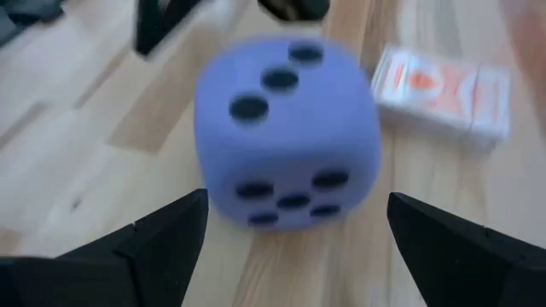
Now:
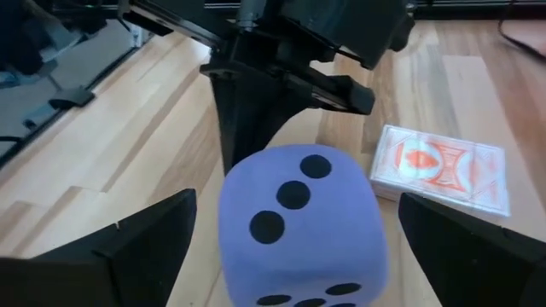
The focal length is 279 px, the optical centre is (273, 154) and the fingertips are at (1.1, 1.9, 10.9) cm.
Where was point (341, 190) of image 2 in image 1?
[332, 76]
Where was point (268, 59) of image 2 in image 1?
out of view
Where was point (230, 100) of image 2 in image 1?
out of view
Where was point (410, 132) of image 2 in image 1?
[411, 54]
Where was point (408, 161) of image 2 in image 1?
[409, 82]
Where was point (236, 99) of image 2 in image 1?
out of view
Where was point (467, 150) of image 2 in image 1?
[470, 71]
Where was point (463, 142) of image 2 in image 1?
[466, 64]
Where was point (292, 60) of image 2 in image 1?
out of view
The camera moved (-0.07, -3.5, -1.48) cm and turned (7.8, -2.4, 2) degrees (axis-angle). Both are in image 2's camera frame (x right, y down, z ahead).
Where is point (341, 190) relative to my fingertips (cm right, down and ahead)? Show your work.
Match in image 1: (332, 76)
Lens distortion: small
With the camera's turn undone = (332, 76) rotated by (-7.8, 2.4, -2) degrees = (340, 113)
Shift in y = 113 − 190 = -77 px
Pixels from centre = 113 − 154 = -41 px
Depth = (focal length × move down − pixels from centre × move ahead) ÷ shift = (279 × (-3.5) − (-41) × (-1.48)) ÷ (-77) = (-976.5 − 60.68) ÷ (-77) = -1037.18 ÷ (-77) = 13.5 cm
Right of the camera = (x − centre x) × depth ÷ focal length = (341 − 273) × 13.5 ÷ 279 = 3.3 cm
Down from the camera = (y − centre y) × depth ÷ focal length = (190 − 154) × 13.5 ÷ 279 = 1.7 cm
From the fingertips = (right, down, depth) − fingertips = (3.3, 1.7, 13.5) − (1.1, 1.9, 10.9) = (2.2, -0.2, 2.6) cm
Between the fingers? no
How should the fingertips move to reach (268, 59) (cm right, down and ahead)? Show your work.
Match in image 1: out of view, so can't triangulate
Estimated depth ≈ 16.6 cm
Right of the camera = (x − centre x) × depth ÷ focal length = (268 − 273) × 16.6 ÷ 279 = -0.3 cm
Down from the camera = (y − centre y) × depth ÷ focal length = (59 − 154) × 16.6 ÷ 279 = -5.7 cm
From the fingertips = (right, down, depth) − fingertips = (-0.3, -5.7, 16.6) − (1.1, 1.9, 10.9) = (-1.4, -7.6, 5.7) cm
Between the fingers? no
